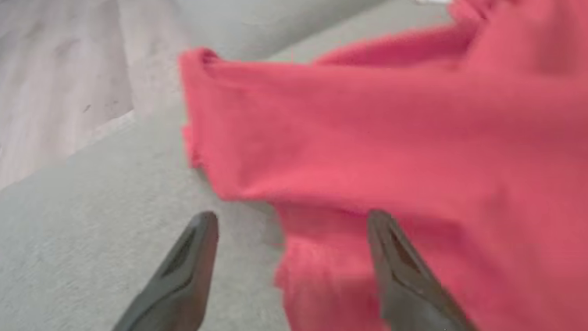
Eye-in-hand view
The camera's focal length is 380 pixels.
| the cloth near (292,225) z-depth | 16.5 cm |
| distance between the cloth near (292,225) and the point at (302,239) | 0.9 cm |
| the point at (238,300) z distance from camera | 16.4 cm |
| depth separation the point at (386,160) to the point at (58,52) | 147.8 cm |
